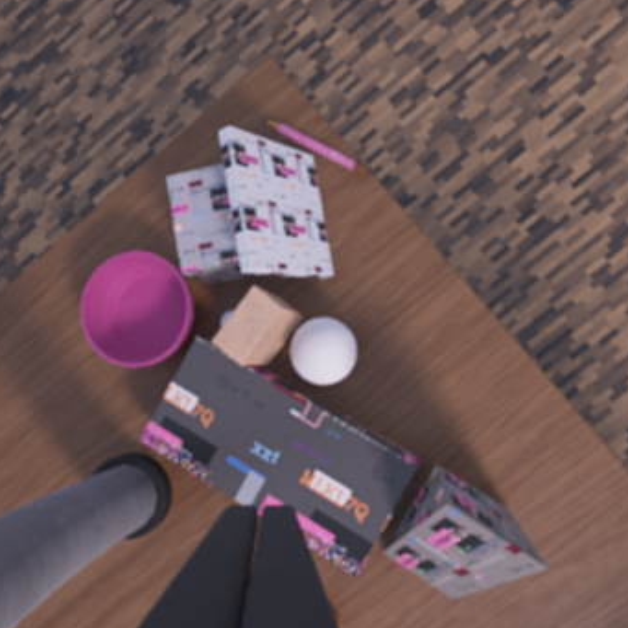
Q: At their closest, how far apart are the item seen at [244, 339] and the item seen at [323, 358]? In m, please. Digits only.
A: 0.010
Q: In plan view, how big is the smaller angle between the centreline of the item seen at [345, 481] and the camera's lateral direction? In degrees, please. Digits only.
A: 29
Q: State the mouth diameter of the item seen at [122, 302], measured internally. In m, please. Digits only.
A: 0.114
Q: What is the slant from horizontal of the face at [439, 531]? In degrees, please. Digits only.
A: 59
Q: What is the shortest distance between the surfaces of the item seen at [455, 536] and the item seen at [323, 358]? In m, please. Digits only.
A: 0.128
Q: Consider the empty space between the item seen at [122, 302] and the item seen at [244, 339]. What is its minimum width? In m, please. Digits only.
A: 0.050
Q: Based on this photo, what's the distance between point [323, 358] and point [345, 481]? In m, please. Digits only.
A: 0.120
